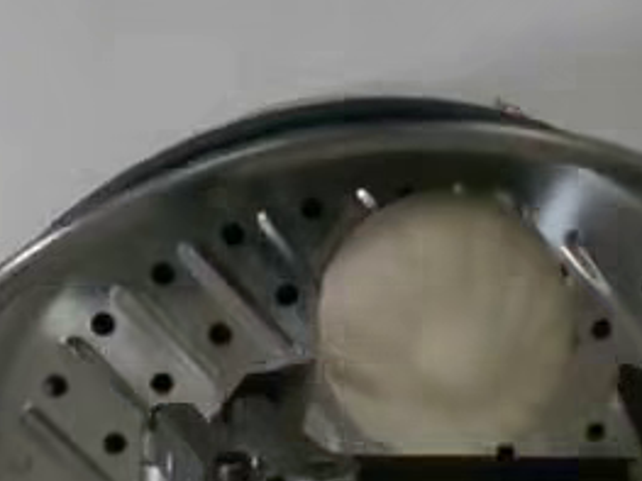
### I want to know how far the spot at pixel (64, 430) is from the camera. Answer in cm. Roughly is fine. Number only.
25

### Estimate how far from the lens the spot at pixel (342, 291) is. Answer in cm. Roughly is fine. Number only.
22

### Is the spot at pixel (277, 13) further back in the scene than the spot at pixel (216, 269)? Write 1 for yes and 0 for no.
1

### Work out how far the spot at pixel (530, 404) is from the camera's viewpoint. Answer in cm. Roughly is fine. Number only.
23

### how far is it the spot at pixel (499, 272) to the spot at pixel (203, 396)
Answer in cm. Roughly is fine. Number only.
10

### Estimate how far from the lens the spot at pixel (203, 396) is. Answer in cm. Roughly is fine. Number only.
25

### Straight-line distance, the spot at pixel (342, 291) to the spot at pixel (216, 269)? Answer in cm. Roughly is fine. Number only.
4

